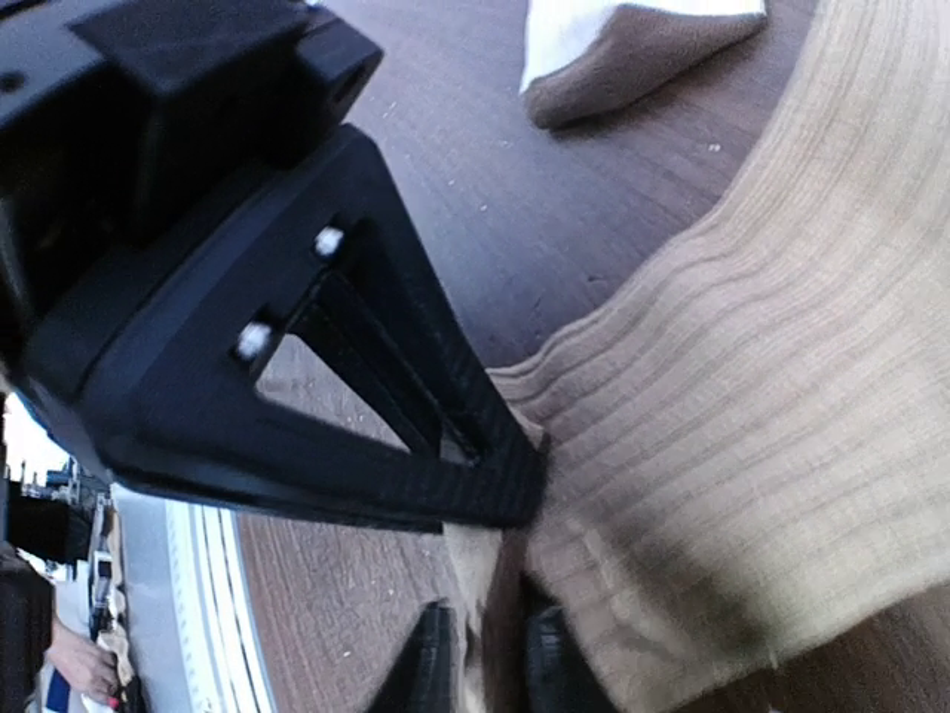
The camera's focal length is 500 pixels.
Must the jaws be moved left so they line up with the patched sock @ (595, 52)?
No

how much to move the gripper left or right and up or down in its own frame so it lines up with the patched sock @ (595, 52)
26 mm right and 112 mm up

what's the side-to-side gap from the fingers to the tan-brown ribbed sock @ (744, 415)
43 mm right

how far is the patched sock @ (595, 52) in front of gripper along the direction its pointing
67 mm

